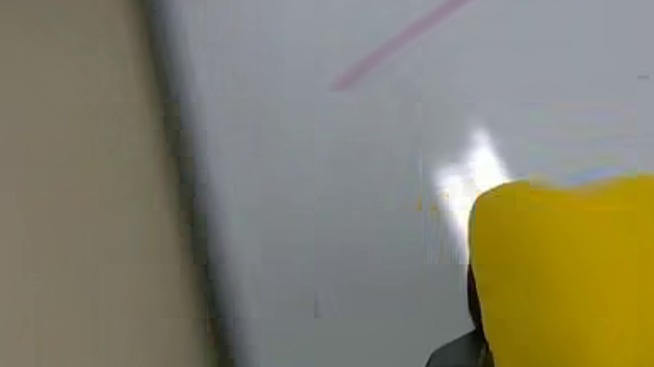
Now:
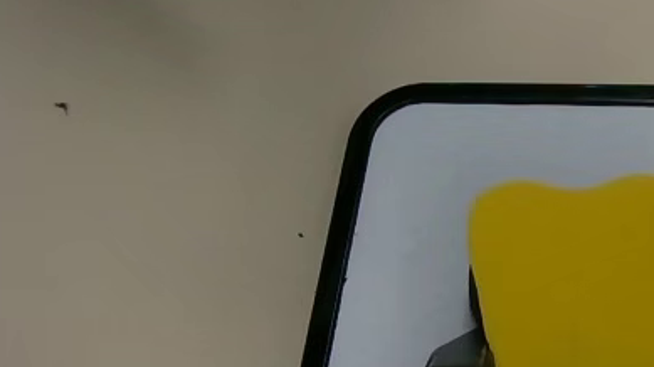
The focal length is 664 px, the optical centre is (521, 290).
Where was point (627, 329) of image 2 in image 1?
moved
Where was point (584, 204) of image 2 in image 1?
moved
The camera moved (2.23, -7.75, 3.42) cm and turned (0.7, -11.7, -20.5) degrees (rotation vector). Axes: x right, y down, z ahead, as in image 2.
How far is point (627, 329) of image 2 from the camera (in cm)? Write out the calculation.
Match in image 1: it moved, so can't triangulate
Depth ≈ 8.8 cm
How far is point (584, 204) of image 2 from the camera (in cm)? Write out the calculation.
Match in image 1: it moved, so can't triangulate
Depth ≈ 9.6 cm
